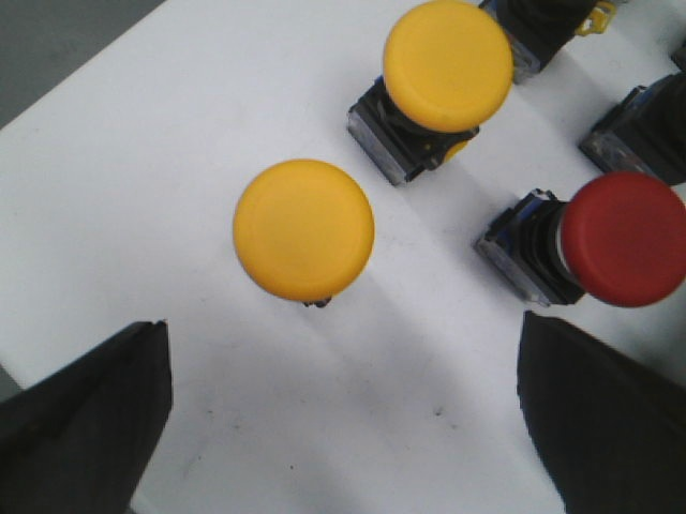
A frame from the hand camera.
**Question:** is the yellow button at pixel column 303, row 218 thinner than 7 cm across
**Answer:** Yes.

